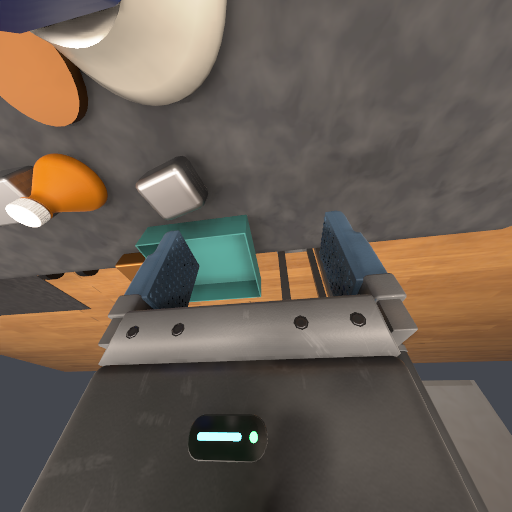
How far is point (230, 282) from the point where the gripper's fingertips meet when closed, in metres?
0.37

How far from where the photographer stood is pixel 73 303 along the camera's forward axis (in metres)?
2.19

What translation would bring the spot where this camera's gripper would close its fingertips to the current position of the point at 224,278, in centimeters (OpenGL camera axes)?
(-8.0, -6.8, -34.3)

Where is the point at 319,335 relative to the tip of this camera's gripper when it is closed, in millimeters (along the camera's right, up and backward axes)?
(22, -34, 74)

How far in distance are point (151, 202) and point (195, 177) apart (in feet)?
0.24

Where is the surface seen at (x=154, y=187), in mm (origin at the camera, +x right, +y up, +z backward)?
(-139, 94, -251)

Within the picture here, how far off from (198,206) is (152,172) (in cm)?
7.2

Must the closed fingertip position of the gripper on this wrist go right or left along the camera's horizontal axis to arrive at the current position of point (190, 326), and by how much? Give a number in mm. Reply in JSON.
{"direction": "left", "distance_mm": 22}

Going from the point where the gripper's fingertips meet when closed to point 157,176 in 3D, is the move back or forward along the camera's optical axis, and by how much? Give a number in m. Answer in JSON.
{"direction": "forward", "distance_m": 0.112}

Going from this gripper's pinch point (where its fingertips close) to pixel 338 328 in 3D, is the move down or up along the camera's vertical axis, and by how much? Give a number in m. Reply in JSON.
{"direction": "down", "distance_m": 0.032}

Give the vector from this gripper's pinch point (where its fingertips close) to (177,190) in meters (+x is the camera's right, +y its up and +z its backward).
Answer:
(-0.107, 0.081, -0.123)

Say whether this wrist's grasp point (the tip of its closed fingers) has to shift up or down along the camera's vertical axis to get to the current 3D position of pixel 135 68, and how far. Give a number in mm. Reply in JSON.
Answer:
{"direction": "up", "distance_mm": 145}

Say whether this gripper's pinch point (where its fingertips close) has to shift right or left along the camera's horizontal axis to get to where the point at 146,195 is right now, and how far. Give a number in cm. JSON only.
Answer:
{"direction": "left", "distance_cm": 15.4}

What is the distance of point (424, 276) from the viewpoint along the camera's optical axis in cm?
174.1

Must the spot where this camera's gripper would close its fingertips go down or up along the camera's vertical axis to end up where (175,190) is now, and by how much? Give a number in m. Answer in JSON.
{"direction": "up", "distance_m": 0.081}

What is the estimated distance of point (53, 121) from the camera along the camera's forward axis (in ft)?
0.74

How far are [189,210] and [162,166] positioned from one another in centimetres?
6.6

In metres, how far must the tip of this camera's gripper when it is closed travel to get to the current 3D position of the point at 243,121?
0.20

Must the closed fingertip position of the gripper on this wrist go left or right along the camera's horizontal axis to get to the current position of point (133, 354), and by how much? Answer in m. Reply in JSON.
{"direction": "left", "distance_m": 0.039}

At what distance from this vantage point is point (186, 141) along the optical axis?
25.5 centimetres
